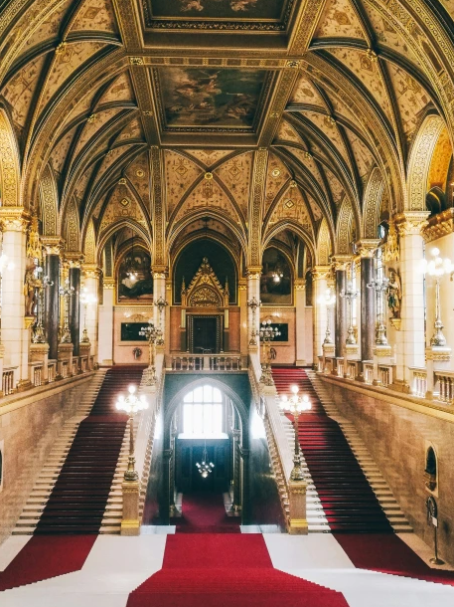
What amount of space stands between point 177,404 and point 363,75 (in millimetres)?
14420

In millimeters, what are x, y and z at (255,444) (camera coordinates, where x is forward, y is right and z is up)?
(21013, 1123, -5491)

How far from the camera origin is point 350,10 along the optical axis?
11.5 m

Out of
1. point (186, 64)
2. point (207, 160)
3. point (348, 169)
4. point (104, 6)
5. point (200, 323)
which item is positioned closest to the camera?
point (104, 6)

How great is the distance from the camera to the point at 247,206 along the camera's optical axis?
22.8 metres

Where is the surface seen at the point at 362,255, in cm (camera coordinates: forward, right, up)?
(1807, 452, 161)

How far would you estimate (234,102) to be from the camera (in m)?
17.1

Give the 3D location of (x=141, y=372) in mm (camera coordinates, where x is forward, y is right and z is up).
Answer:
(22784, -3627, -2930)

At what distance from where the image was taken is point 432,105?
40.4ft

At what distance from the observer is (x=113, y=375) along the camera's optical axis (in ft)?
73.6

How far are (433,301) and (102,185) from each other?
41.4ft

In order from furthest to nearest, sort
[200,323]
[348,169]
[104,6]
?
[200,323] > [348,169] > [104,6]

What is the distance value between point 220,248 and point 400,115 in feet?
53.3

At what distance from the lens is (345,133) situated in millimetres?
16631

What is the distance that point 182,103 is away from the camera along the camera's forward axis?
17.2 m

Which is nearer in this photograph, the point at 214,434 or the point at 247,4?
the point at 247,4

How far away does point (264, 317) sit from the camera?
29098 mm

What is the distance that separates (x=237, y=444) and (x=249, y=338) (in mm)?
6159

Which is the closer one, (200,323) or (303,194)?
(303,194)

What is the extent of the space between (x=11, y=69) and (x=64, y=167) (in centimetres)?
605

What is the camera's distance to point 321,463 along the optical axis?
15.7 m

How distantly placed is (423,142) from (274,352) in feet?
46.9

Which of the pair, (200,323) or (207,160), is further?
(200,323)
